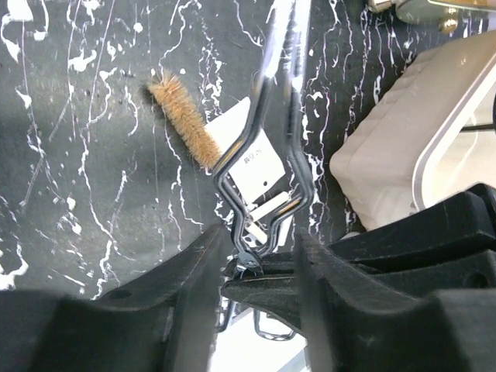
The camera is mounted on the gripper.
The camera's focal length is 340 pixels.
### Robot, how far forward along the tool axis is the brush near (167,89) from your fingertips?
roughly 15.7 cm

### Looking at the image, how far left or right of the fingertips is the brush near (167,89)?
left: 7.7 cm

